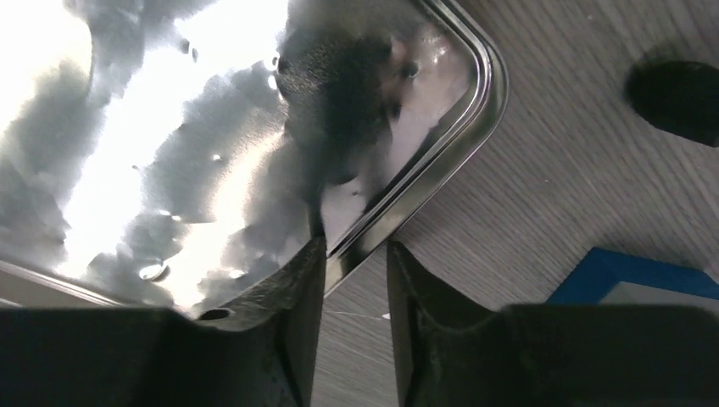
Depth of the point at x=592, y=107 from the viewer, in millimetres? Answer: 122 mm
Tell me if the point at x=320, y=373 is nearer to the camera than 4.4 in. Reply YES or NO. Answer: NO
